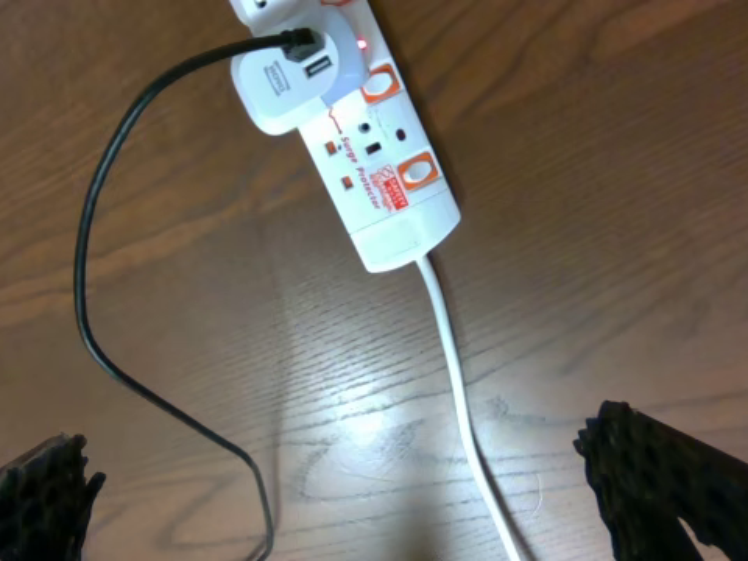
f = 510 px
forward reach from fingertips to the white adapter @ (337, 95) = 8.2 inches
the white adapter @ (337, 95) vertical offset from gripper line, gripper frame = 1.9 inches up
